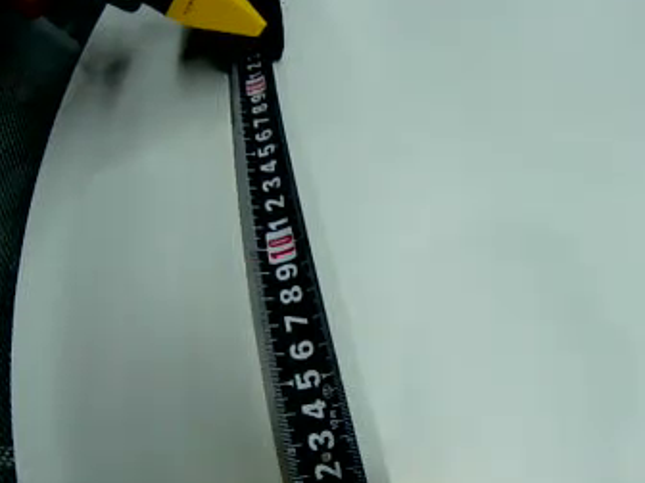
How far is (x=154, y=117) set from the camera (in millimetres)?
217

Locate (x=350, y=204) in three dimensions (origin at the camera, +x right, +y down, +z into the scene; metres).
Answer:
(0.012, -0.016, 0.175)

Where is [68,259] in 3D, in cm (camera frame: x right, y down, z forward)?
(-12.7, 0.4, 17.5)

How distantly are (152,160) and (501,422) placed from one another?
0.203 metres

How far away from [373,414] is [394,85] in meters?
0.171

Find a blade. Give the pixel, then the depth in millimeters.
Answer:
(283, 275), 140 millimeters

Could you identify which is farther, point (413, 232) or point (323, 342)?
point (413, 232)

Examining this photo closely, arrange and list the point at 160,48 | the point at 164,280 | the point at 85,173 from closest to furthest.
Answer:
the point at 164,280
the point at 85,173
the point at 160,48

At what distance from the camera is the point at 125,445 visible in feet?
0.429

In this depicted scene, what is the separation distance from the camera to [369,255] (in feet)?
0.531

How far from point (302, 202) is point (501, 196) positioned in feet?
0.296

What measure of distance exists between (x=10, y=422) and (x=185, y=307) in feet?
0.369

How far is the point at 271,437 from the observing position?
130 mm

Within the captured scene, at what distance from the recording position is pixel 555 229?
16.3cm

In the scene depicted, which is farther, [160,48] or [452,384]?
[160,48]

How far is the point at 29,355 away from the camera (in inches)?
5.98

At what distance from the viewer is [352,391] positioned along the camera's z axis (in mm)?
136

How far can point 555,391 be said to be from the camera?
0.421ft
